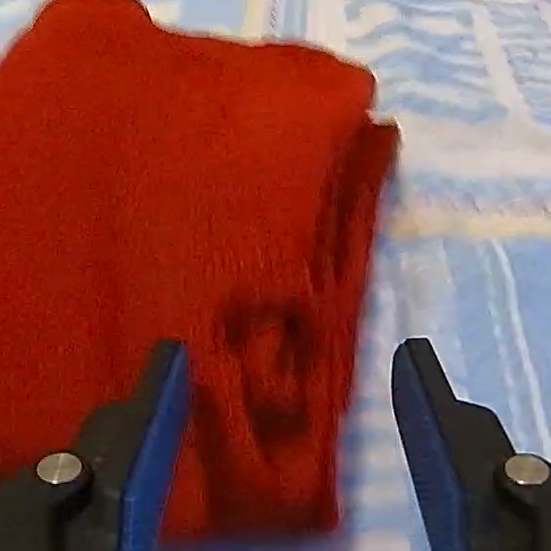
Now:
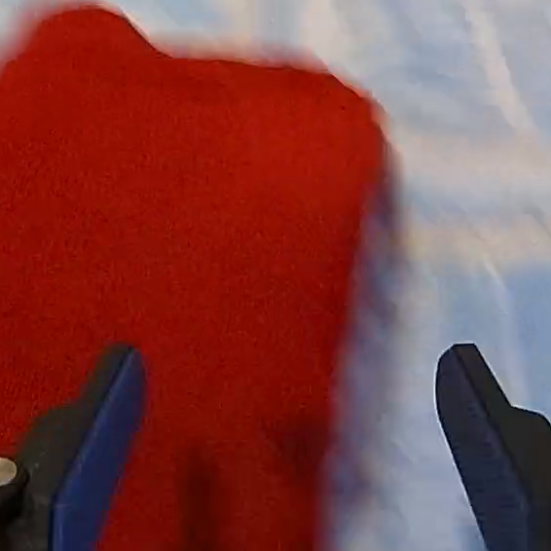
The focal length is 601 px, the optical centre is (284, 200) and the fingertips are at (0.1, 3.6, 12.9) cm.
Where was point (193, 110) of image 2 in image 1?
[202, 93]
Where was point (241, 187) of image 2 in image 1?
[248, 165]
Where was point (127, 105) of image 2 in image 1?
[137, 86]
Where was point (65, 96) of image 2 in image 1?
[77, 77]
